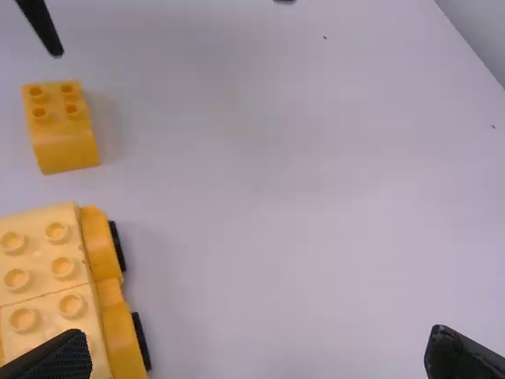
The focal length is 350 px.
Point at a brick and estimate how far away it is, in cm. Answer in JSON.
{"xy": [61, 134], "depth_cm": 19.0}
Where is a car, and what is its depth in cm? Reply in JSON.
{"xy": [57, 296], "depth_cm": 13.3}
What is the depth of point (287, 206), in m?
0.224
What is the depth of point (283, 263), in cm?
20.5
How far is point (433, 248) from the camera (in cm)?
23.4
